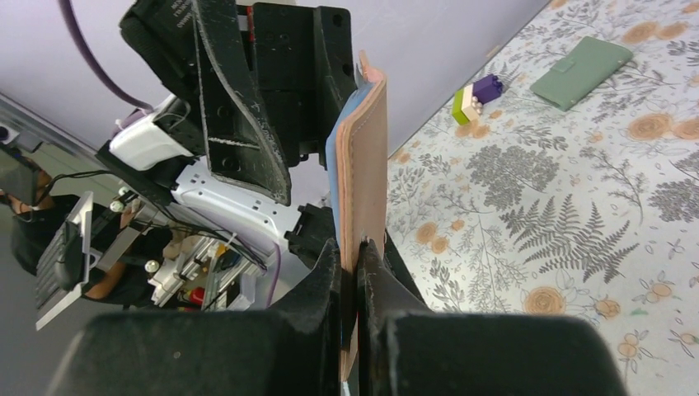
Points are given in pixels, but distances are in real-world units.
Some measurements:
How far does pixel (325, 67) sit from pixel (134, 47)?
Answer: approximately 15.4 centimetres
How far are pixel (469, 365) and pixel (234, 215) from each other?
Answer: approximately 54.7 centimetres
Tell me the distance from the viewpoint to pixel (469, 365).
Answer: approximately 3.0 centimetres
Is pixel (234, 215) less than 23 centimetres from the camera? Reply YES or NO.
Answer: NO
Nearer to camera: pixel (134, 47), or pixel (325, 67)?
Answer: pixel (325, 67)
